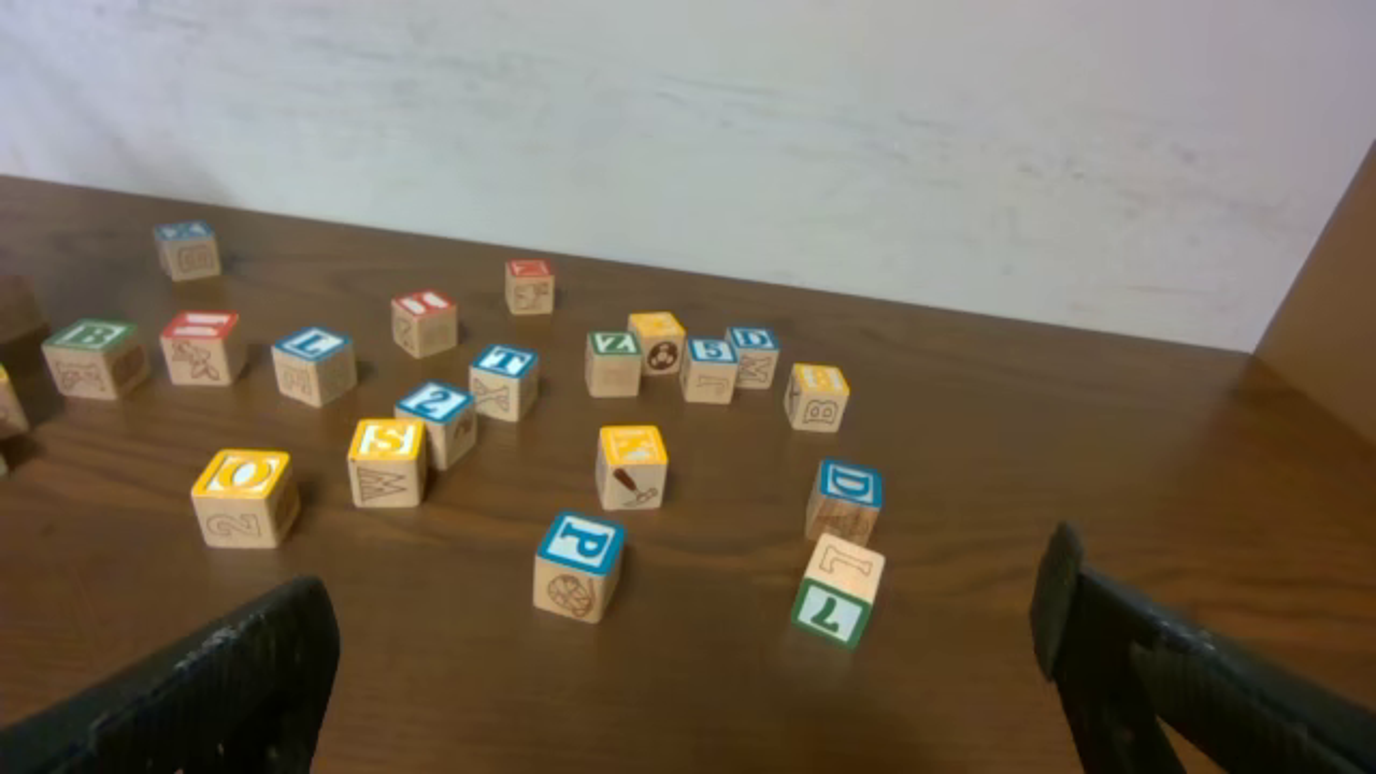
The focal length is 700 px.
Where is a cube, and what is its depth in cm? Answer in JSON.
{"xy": [585, 540], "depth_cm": 28.7}
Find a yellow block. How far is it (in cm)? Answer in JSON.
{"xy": [633, 441], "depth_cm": 34.4}
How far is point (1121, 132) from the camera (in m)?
0.552
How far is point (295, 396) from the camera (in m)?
0.384
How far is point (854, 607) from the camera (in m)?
0.288
